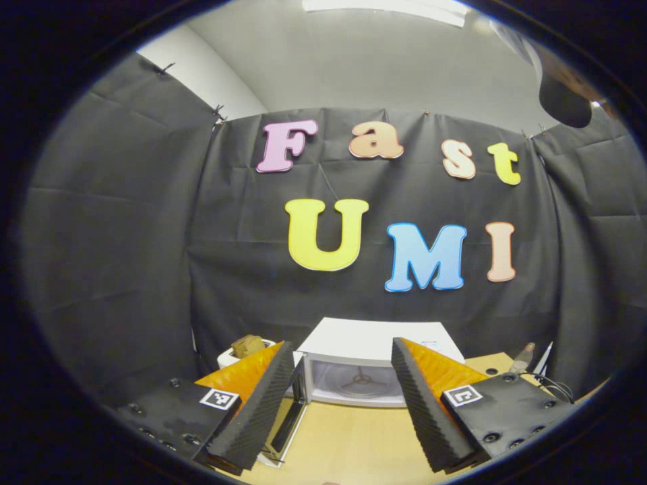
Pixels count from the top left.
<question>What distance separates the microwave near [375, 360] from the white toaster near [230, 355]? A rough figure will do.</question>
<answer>46cm</answer>
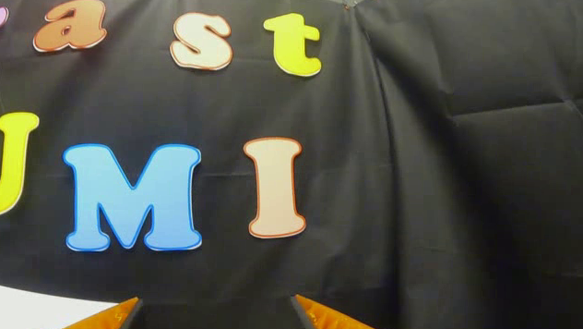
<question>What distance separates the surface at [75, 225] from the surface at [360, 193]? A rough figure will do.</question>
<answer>77cm</answer>
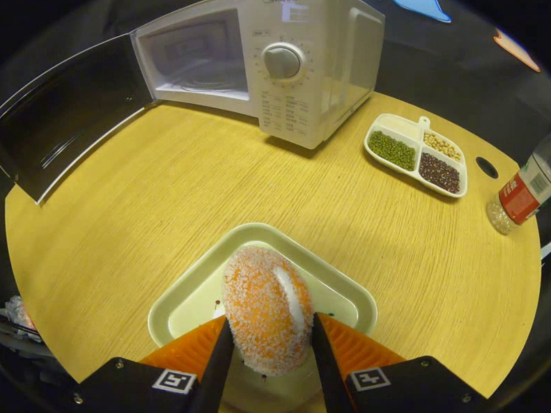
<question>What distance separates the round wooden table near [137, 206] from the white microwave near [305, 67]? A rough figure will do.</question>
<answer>25cm</answer>
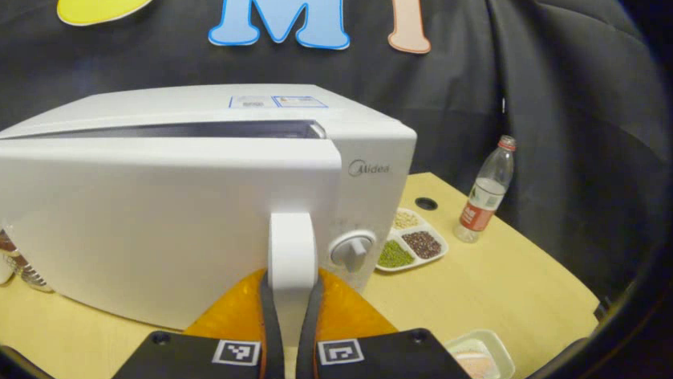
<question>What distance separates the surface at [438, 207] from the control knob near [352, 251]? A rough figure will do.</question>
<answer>42cm</answer>
